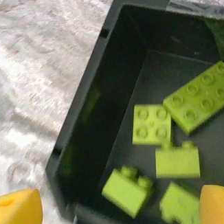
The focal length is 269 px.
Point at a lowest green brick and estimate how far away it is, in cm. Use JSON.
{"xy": [182, 208], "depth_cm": 18.8}
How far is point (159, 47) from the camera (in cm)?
24.6
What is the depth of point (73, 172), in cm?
19.9
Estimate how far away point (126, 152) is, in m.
0.24
